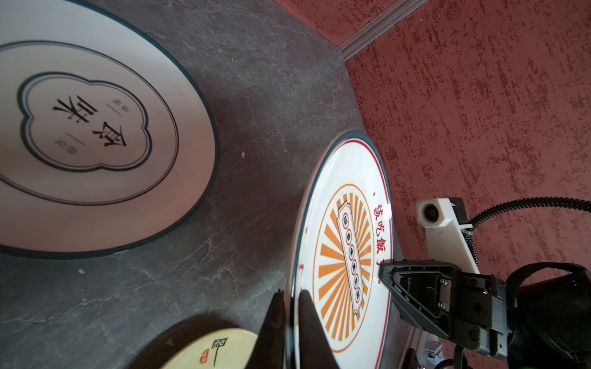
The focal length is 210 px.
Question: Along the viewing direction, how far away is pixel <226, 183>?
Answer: 23.4 cm

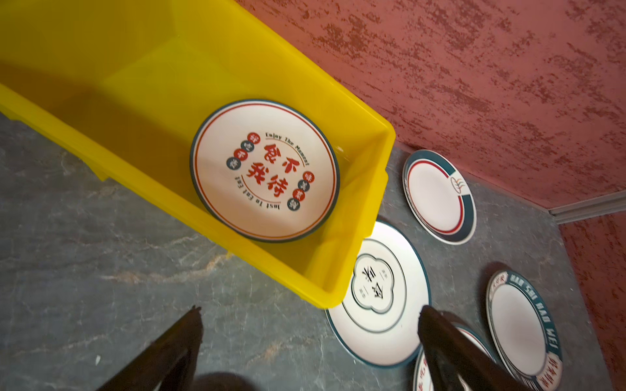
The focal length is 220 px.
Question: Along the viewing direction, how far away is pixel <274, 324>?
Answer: 25.7 cm

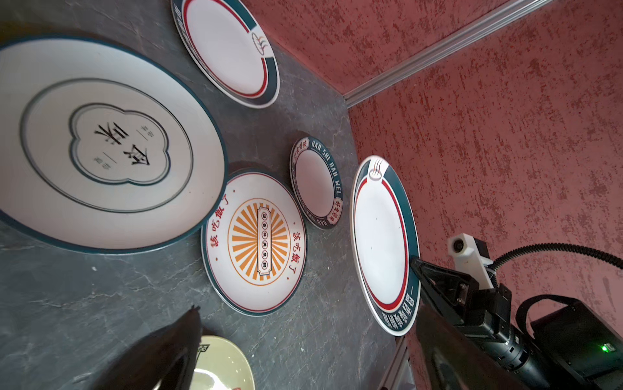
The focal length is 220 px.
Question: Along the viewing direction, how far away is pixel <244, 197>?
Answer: 30.1 cm

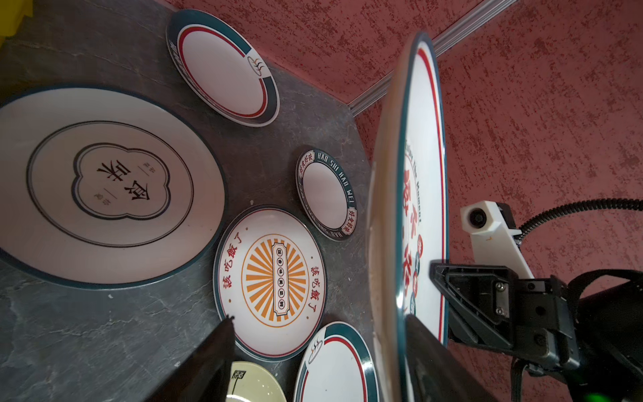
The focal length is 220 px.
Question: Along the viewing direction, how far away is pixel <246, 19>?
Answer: 41.1 cm

